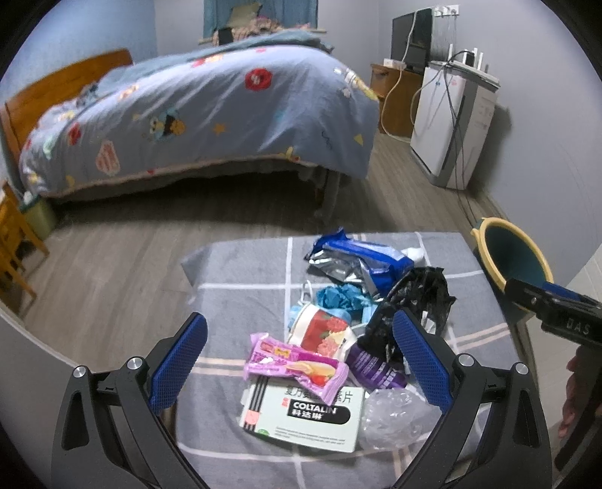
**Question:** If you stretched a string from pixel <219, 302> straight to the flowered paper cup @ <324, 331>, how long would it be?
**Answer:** 0.161 m

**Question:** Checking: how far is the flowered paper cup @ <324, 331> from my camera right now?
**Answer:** 0.259 m

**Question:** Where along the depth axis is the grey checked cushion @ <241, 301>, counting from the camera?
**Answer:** 0.325 m

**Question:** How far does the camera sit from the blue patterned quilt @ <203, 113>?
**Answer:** 0.562 m

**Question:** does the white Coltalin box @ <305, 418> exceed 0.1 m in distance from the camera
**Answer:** Yes

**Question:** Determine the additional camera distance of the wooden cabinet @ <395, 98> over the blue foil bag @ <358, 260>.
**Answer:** 0.897 m

